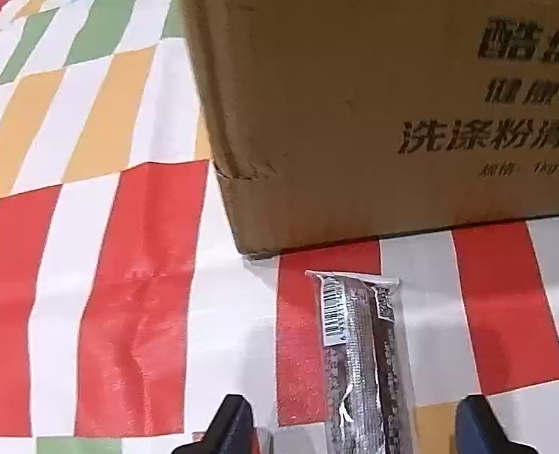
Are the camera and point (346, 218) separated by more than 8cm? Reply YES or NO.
YES
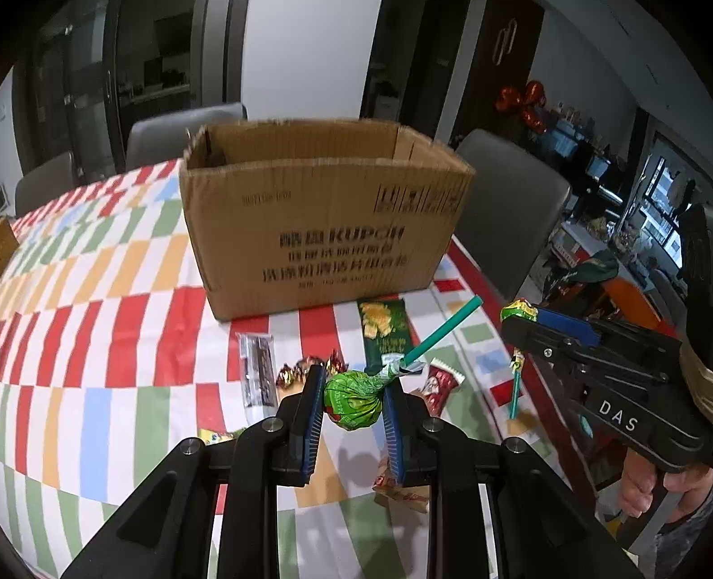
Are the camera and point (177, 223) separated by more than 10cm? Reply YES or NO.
YES
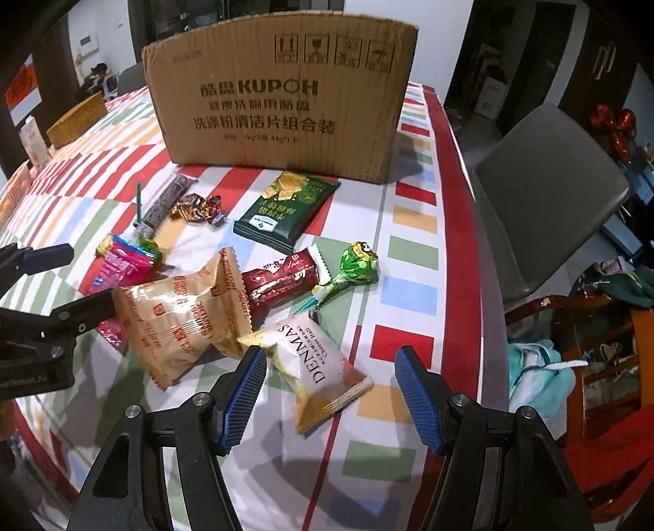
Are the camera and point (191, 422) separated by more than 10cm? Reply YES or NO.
NO
